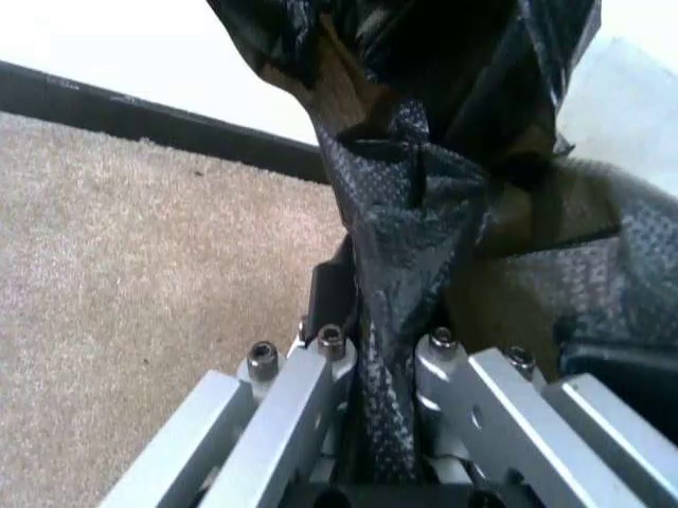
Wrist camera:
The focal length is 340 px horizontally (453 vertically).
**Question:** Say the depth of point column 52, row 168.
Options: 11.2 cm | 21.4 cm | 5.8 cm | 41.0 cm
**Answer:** 41.0 cm

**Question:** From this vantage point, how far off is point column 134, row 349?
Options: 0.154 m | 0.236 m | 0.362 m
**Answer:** 0.362 m

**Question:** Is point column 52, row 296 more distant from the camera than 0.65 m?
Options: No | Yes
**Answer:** No

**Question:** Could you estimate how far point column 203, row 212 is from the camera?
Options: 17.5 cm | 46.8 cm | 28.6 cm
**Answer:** 46.8 cm

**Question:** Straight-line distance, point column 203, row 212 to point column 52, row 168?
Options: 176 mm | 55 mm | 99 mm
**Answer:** 176 mm

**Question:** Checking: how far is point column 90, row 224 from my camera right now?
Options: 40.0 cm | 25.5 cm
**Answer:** 40.0 cm

